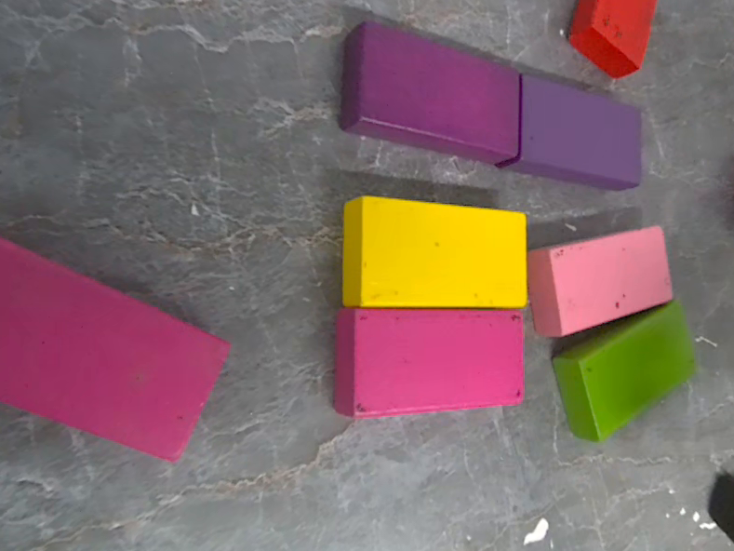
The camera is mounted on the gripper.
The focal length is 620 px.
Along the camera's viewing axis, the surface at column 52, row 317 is 14.7 centimetres out.
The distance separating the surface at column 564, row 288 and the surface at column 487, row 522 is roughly 7.9 centimetres.
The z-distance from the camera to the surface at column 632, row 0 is 23.1 centimetres.
